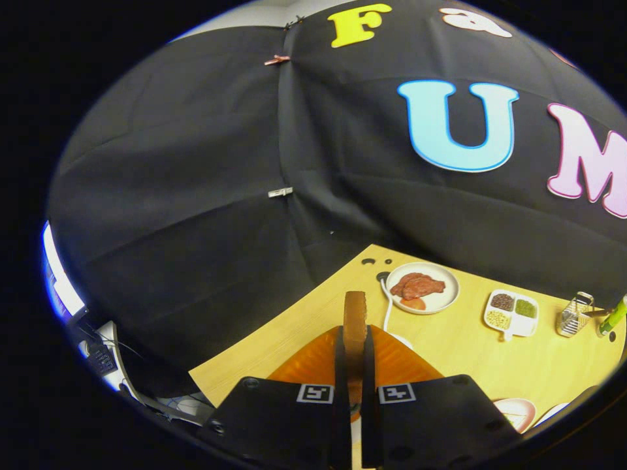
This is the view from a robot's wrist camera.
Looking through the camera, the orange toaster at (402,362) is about 8.3 cm away.
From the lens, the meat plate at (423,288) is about 48.8 cm away.
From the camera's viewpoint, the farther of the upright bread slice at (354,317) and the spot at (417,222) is the spot at (417,222).
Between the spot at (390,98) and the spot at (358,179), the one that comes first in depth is the spot at (390,98).
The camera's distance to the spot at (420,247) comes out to 66.7 cm.
